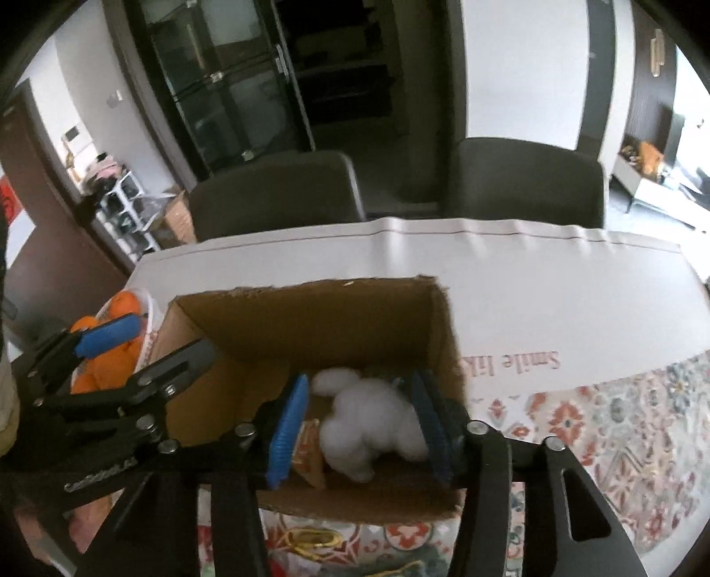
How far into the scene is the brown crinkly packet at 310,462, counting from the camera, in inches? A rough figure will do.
Roughly 8 inches.
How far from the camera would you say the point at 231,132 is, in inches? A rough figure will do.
Roughly 44 inches.
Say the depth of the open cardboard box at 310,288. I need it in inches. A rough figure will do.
Roughly 7 inches.
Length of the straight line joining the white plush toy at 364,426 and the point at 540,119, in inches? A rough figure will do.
Roughly 54 inches.
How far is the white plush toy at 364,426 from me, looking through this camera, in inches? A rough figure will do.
Roughly 8 inches.
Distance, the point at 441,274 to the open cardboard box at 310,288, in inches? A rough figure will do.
Roughly 9 inches.
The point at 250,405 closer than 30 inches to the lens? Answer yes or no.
Yes.
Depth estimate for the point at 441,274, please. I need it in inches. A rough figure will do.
Roughly 15 inches.
